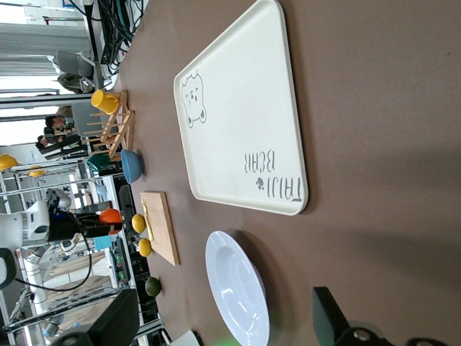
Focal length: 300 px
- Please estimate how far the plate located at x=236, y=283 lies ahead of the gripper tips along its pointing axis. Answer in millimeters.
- The plate located at x=236, y=283 is 392 mm ahead.
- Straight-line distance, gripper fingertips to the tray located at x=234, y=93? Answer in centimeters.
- approx 35.3 cm
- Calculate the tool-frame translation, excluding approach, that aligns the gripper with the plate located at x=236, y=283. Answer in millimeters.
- Shift 3 mm left and 181 mm down.
